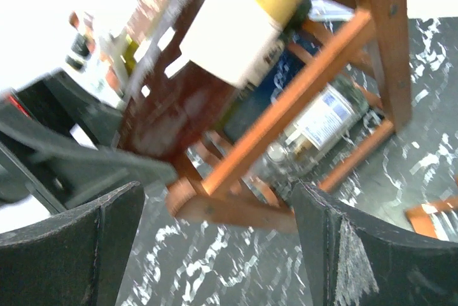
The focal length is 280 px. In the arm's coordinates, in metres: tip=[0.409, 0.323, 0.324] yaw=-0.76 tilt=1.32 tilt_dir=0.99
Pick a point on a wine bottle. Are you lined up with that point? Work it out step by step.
Wine bottle: pixel (182, 89)
Where the gripper would land if it went straight down: (349, 235)
Error right in the picture ≈ -0.028 m
Error up in the picture ≈ 0.071 m
Picture right, in the arm's axes = (cos(yaw), sin(yaw)) = (cos(-0.76), sin(-0.76)) = (0.725, -0.689)
Picture up, in the arm's axes = (-sin(yaw), cos(yaw)) = (0.689, 0.725)
Move = error right × picture right + error up × picture up = -0.028 × (0.725, -0.689) + 0.071 × (0.689, 0.725) = (0.029, 0.071) m
Goal = tip + move = (0.409, 0.323) + (0.029, 0.071) = (0.438, 0.394) m
Distance to move = √(0.029² + 0.071²) = 0.077 m
Lined up (within 0.02 m)? 0.077 ≥ 0.02, so no
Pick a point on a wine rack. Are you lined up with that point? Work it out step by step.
Wine rack: pixel (215, 199)
Where the gripper would land if it went straight down: (349, 235)
Error right in the picture ≈ -0.050 m
Error up in the picture ≈ 0.012 m
Picture right, in the arm's axes = (cos(yaw), sin(yaw)) = (cos(-0.76), sin(-0.76)) = (0.725, -0.689)
Picture up, in the arm's axes = (-sin(yaw), cos(yaw)) = (0.689, 0.725)
Move = error right × picture right + error up × picture up = -0.050 × (0.725, -0.689) + 0.012 × (0.689, 0.725) = (-0.028, 0.043) m
Goal = tip + move = (0.409, 0.323) + (-0.028, 0.043) = (0.381, 0.366) m
Distance to move = √((-0.028)² + 0.043²) = 0.051 m
Lined up (within 0.02 m)? 0.051 ≥ 0.02, so no
